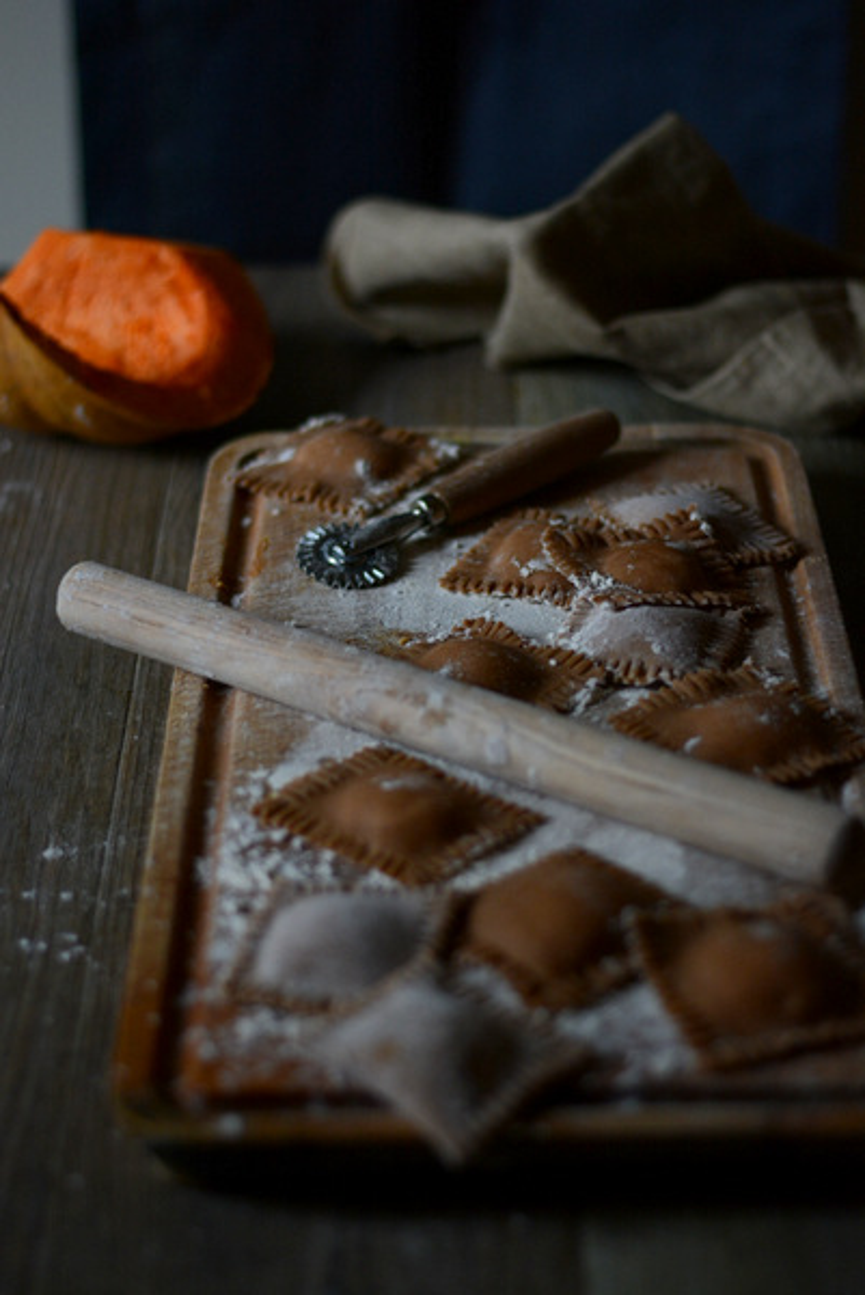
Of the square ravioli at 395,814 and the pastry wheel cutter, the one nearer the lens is the square ravioli.
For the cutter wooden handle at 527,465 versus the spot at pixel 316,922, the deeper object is the cutter wooden handle at 527,465.
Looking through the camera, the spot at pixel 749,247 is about 912 mm away.
